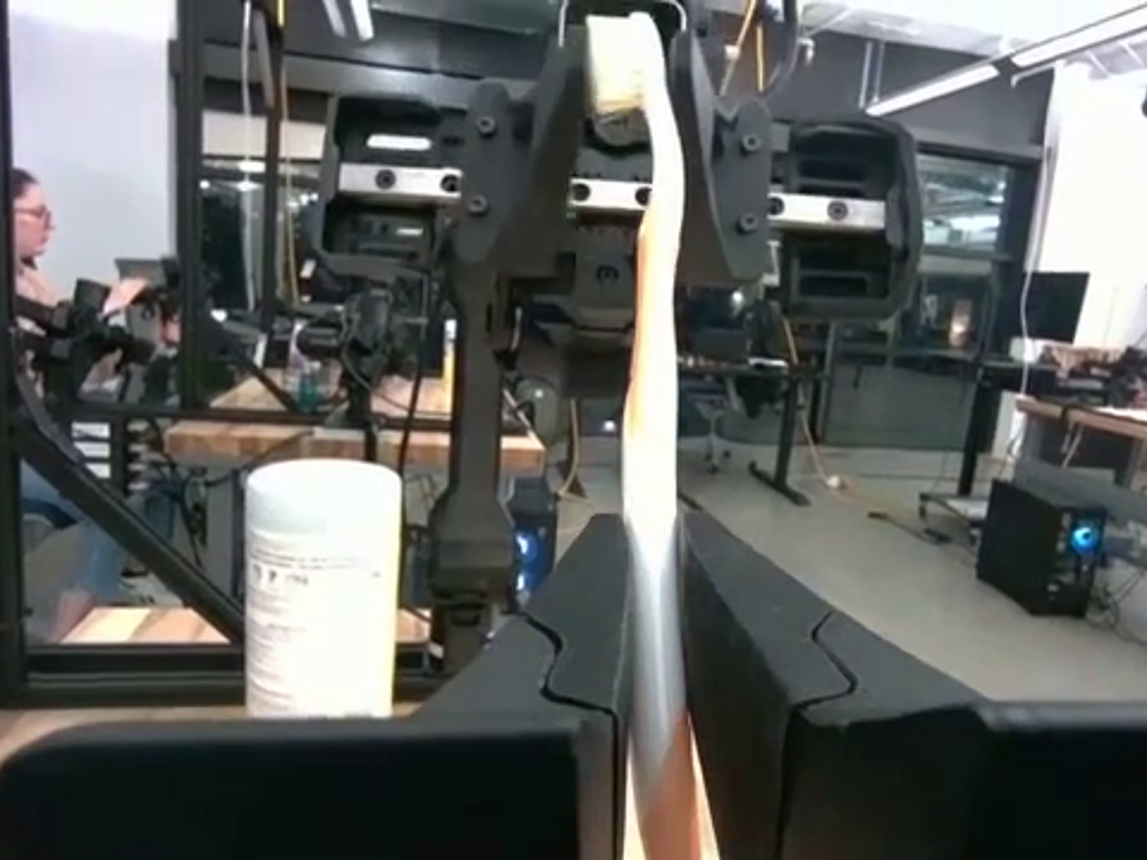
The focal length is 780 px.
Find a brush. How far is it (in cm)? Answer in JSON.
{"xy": [629, 84], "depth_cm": 16.1}
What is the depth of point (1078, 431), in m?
3.514
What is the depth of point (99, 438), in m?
1.616
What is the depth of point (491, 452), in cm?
64.0
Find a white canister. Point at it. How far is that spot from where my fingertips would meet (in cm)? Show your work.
Where the fingertips would meet: pixel (666, 553), depth ≈ 10.9 cm
White canister: pixel (321, 502), depth ≈ 51.8 cm
Ahead = object depth - fingertip depth = 51.8 - 10.9 = 40.9 cm
Right of the fingertips ≈ -19.0 cm
Down from the fingertips ≈ 3.6 cm
Straight-line distance = sqrt(ahead^2 + right^2 + down^2) = sqrt(40.9^2 + (-19.0)^2 + 3.6^2) = 45.2 cm
